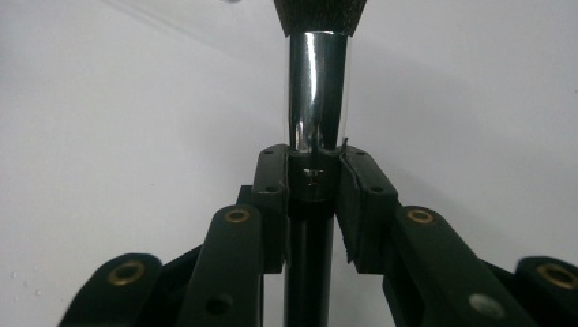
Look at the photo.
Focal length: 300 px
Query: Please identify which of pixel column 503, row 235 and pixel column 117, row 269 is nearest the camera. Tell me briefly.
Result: Pretty sure it's pixel column 117, row 269.
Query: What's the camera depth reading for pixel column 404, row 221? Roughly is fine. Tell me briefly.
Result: Pixel column 404, row 221 sits about 3in away.
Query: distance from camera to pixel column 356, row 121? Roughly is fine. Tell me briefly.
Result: 7in, roughly.
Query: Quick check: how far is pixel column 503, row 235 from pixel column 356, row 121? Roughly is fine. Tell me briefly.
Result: Somewhere around 4in.
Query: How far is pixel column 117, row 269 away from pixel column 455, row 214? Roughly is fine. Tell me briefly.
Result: Roughly 6in.
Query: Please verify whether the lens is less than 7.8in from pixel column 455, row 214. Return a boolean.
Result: True
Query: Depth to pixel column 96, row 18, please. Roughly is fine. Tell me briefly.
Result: 9in from the camera.
